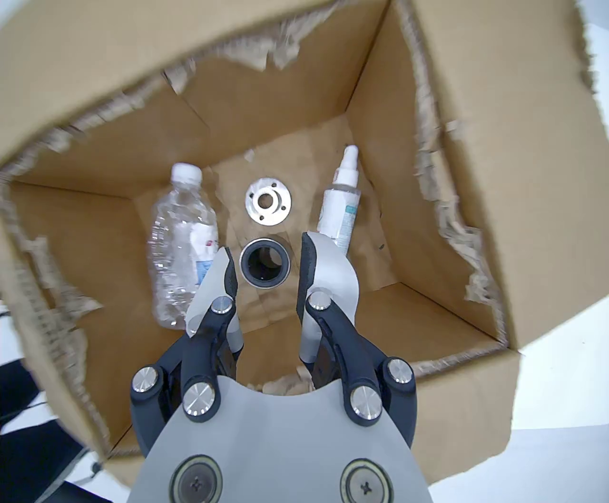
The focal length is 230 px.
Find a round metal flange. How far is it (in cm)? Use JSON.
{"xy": [267, 196], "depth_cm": 28.2}
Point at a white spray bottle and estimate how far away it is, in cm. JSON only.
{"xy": [341, 198], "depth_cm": 24.3}
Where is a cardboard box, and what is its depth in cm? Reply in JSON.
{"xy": [468, 109], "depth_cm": 12.1}
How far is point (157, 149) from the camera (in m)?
0.212
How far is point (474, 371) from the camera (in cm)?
13.6
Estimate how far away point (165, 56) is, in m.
0.134
